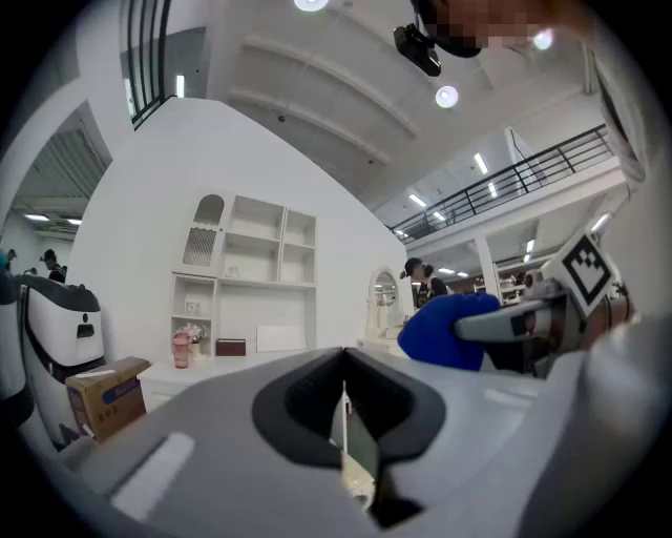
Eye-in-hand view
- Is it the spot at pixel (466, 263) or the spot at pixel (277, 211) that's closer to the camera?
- the spot at pixel (277, 211)
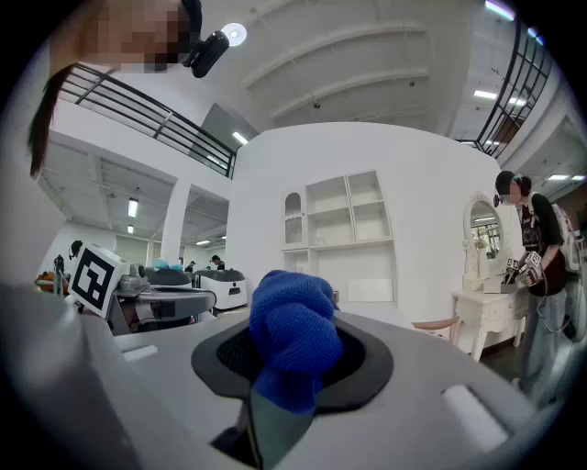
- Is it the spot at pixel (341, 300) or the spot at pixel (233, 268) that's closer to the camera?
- the spot at pixel (341, 300)
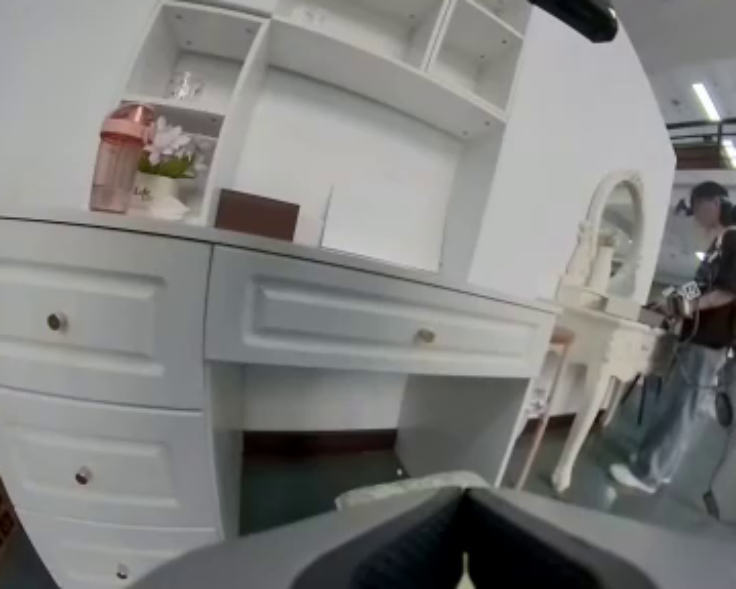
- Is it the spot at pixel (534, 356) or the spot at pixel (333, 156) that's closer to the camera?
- the spot at pixel (534, 356)
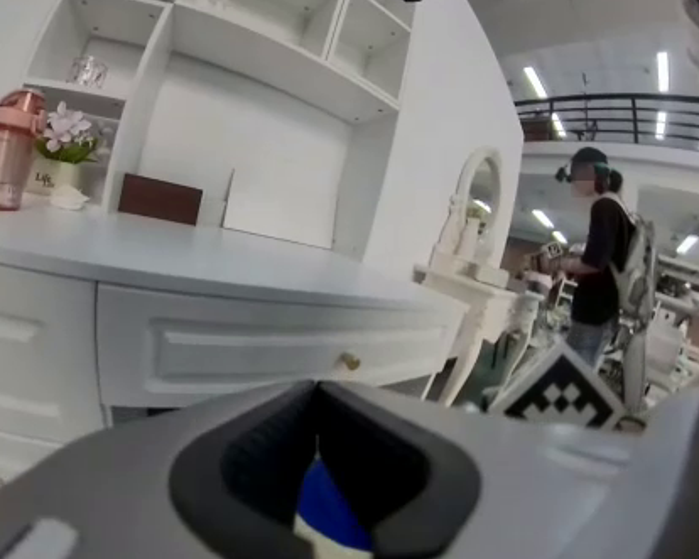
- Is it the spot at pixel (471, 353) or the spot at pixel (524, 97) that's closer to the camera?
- the spot at pixel (471, 353)
